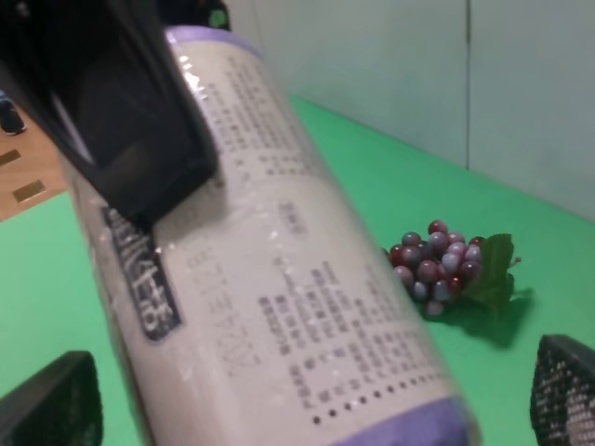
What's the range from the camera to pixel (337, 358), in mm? 92
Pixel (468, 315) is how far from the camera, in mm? 509
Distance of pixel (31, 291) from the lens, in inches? 24.8
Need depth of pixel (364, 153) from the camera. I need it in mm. 749
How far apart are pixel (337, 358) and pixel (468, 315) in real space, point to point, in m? 0.446
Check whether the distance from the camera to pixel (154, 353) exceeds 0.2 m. no
